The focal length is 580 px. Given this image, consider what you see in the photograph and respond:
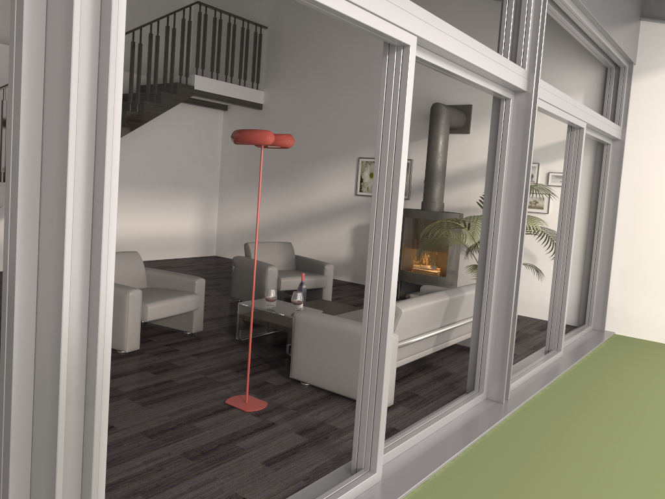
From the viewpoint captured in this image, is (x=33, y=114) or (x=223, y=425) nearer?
(x=33, y=114)

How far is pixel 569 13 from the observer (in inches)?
186

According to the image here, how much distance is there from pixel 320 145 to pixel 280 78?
1462mm

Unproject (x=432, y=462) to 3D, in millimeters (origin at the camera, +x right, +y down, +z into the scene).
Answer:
(547, 1284, 3136)

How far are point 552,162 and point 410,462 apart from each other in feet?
16.4

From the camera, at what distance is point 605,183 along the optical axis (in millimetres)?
6559

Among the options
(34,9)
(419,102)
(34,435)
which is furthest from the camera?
(419,102)

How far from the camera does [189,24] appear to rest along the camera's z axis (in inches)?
339

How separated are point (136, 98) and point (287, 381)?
17.5 ft

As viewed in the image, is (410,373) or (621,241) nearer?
(410,373)

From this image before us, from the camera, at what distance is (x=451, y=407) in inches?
150

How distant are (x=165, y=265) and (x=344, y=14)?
300 inches

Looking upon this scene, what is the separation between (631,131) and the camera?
6526 mm

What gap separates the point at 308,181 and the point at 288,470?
6729 mm

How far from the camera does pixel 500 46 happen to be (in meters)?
4.02

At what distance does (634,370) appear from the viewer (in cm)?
523

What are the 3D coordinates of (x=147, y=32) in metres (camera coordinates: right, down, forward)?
(-3.32, -3.49, 10.30)

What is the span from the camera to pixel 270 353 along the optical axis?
4.98 m

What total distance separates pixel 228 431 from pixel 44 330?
2.13 meters

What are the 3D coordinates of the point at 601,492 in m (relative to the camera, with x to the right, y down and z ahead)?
(1.39, 1.38, 2.99)

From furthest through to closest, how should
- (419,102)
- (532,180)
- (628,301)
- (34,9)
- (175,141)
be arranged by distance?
(175,141) → (419,102) → (532,180) → (628,301) → (34,9)

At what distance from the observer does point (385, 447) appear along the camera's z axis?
10.3 ft

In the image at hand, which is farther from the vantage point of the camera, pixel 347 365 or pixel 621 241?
pixel 621 241
